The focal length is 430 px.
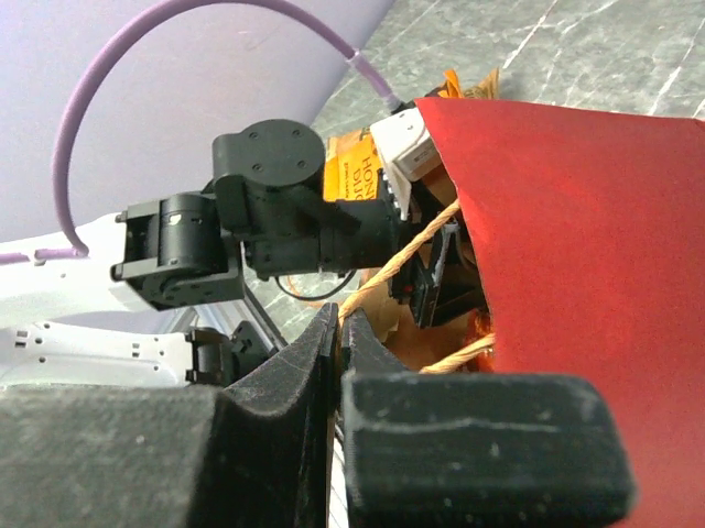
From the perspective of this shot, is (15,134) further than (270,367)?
Yes

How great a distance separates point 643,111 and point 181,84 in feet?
1.97

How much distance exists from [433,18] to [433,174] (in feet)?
1.55

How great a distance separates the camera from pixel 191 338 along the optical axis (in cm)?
52.8

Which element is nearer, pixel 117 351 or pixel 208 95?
pixel 117 351

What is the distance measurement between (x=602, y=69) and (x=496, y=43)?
152mm

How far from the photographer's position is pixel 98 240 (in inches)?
12.16

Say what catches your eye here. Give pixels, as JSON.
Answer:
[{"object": "twisted handle", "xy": [402, 248]}]

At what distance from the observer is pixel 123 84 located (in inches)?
23.46

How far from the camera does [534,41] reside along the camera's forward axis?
0.54 m

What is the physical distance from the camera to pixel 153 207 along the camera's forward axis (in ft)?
1.05

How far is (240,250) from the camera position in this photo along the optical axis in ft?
1.04

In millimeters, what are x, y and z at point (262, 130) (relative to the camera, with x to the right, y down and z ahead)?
(-61, -82, 270)

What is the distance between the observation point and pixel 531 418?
36mm

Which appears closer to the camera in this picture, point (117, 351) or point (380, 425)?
point (380, 425)

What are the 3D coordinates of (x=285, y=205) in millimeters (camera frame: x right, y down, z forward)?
(-46, -34, 268)

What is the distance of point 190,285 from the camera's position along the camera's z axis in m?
0.30

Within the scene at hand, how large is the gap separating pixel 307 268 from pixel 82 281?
15.6 centimetres
